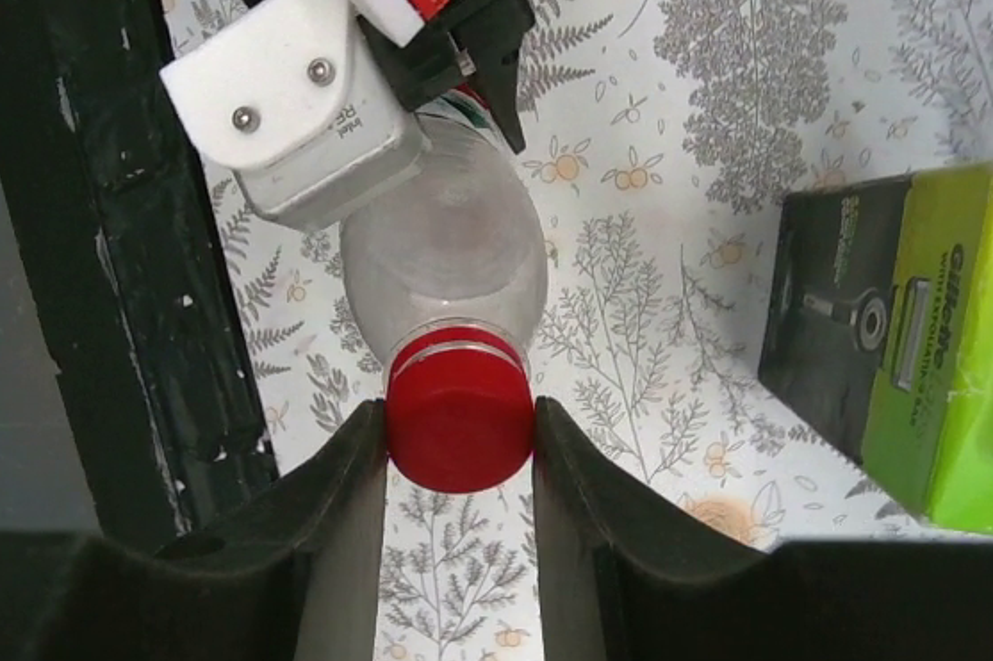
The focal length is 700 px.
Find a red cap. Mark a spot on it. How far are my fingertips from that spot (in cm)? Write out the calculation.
Where the fingertips would meet: pixel (463, 415), depth ≈ 14.9 cm
Red cap: pixel (459, 396), depth ≈ 13.5 cm
Ahead = object depth − fingertip depth = 13.5 − 14.9 = -1.4 cm
Right of the fingertips ≈ -0.1 cm
Down from the fingertips ≈ -0.5 cm
Straight-line distance = √(ahead² + right² + down²) = √((-1.4)² + (-0.1)² + (-0.5)²) = 1.5 cm
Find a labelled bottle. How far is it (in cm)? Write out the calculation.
Pixel: (443, 255)
Edges: (356, 322), (545, 271)
Span in pixels = √((545 − 356)² + (322 − 271)²) = 196 px
Actual span ≈ 5.2 cm
Depth = focal length × actual span ÷ span in pixels = 700 × 5.2 ÷ 196 = 18.6 cm
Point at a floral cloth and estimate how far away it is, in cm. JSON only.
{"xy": [737, 48], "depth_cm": 34.4}
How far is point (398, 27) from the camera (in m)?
0.134
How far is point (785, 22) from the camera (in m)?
0.340
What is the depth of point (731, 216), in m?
0.356
